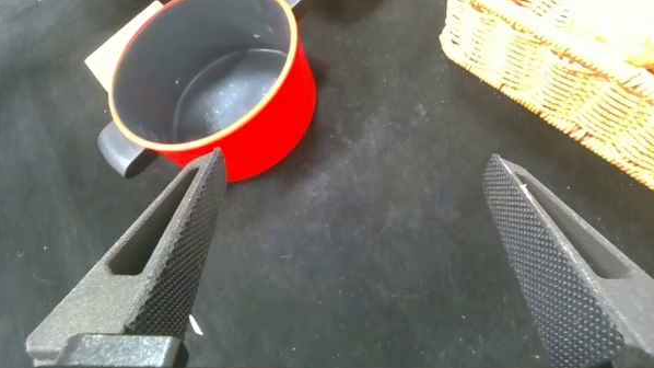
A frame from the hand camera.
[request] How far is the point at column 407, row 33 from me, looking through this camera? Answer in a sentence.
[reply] Its depth is about 29.8 centimeters.
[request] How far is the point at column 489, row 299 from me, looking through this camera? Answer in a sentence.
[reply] Its depth is about 20.9 centimeters.
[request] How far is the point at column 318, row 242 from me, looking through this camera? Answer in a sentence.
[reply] Its depth is about 24.6 centimeters.
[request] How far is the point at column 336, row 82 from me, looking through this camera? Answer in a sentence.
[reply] Its depth is about 29.5 centimeters.
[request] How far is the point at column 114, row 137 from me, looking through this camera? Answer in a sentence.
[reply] Its depth is about 25.0 centimeters.
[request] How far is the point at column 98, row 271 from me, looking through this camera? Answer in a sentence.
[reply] Its depth is about 8.8 centimeters.
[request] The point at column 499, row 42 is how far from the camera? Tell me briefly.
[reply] Somewhere near 22.6 centimeters.
